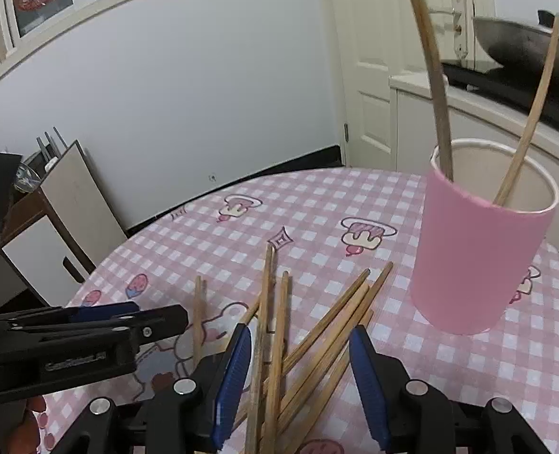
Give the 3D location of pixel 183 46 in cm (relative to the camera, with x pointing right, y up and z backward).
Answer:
(-46.7, 87.3, -116.8)

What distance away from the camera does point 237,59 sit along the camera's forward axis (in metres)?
1.299

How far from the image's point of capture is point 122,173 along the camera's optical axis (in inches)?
54.20

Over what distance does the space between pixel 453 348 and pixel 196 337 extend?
18.8 centimetres

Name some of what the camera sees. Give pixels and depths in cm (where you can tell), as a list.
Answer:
- pink cup [475, 258]: 12.5 cm
- pan [546, 58]
- checked pink tablecloth [537, 377]: 11.9 cm

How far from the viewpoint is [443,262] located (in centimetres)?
14.6

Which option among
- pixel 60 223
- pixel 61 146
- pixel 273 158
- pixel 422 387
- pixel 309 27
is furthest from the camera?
pixel 273 158

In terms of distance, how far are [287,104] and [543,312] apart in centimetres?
157.2

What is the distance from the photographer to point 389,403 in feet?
0.217

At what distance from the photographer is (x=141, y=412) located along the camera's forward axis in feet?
0.200

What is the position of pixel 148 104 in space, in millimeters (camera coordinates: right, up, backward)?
(-646, 611, -1258)

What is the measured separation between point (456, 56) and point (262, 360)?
1.045 meters

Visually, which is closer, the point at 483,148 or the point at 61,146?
the point at 483,148

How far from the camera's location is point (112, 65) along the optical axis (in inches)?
42.52

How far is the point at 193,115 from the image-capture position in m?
1.379

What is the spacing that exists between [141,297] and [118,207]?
1435 mm

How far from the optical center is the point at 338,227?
0.904ft

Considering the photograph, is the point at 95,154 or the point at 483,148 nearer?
the point at 483,148
